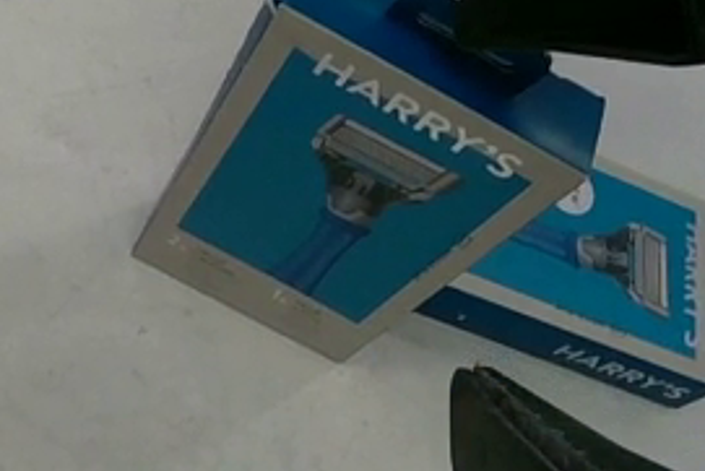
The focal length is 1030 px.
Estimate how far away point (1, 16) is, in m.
0.500
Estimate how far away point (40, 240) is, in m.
0.460
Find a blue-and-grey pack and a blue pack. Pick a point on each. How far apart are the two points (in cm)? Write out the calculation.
Blue-and-grey pack: pixel (612, 290), depth ≈ 50.8 cm
Blue pack: pixel (362, 160), depth ≈ 35.6 cm
Offset across the image ≈ 15.4 cm
Depth offset = 50.8 − 35.6 = 15.2 cm
Distance = √(offset across the image² + depth offset²) = √(15.4² + 15.2²) = 21.6 cm
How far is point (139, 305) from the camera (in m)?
0.463
